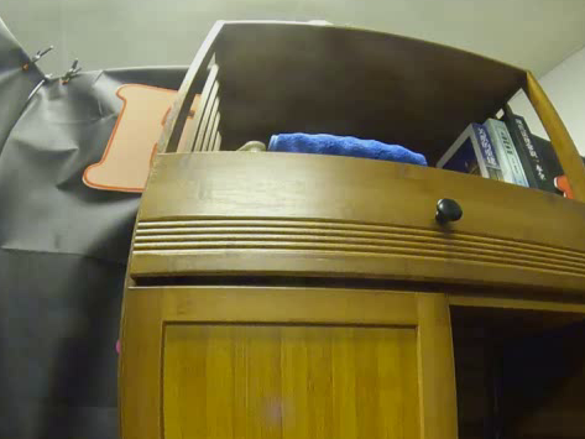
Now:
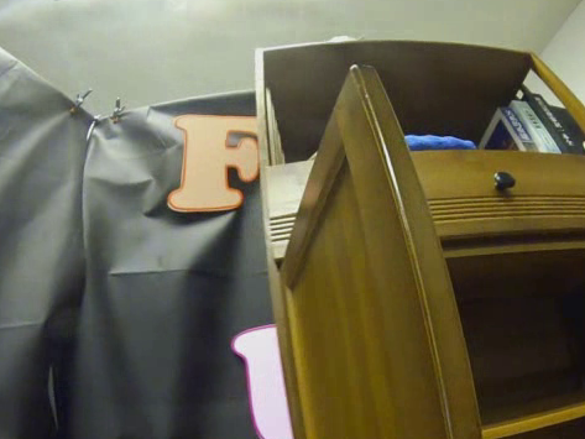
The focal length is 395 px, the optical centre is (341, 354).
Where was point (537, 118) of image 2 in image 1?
[512, 142]
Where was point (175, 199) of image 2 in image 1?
[91, 173]
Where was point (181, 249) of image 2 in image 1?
[82, 230]
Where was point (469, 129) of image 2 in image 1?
[429, 141]
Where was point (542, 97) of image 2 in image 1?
[524, 121]
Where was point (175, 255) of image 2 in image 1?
[74, 236]
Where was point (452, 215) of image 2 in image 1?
[373, 246]
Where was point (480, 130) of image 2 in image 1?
[442, 145]
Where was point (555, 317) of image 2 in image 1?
[478, 365]
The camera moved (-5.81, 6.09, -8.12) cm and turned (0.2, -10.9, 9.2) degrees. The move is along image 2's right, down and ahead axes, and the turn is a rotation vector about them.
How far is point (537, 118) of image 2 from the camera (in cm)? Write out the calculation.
Match in image 1: (512, 142)
Lens distortion: too large to triangulate
Depth by eye: about 55.5 cm
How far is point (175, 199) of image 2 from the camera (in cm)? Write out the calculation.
Match in image 1: (91, 173)
Lens distortion: too large to triangulate
Depth by eye: about 72.8 cm
